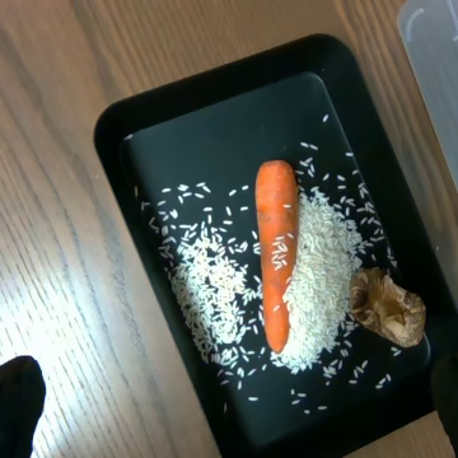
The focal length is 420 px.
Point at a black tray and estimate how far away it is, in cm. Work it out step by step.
Location: (229, 118)
Opposite edges: (162, 306), (413, 203)
Size in pixels = √((413 − 162)² + (306 − 203)²) = 271 px
Real size ≈ 19.6 cm
Distance from the camera = focal length × real size / size in pixels = 420 × 19.6 / 271 = 30.4 cm
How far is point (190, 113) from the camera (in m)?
0.31
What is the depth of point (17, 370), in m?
0.09
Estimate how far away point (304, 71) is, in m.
0.32
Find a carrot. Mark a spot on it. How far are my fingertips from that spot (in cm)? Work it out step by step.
Where the fingertips would meet: at (235, 375), depth ≈ 9.5 cm
Carrot: at (277, 188), depth ≈ 29.0 cm
Ahead = object depth − fingertip depth = 29.0 − 9.5 = 19.5 cm
Right of the fingertips ≈ 2.7 cm
Down from the fingertips ≈ -6.2 cm
Total distance = √(ahead² + right² + down²) = √(19.5² + 2.7² + (-6.2)²) = 20.6 cm
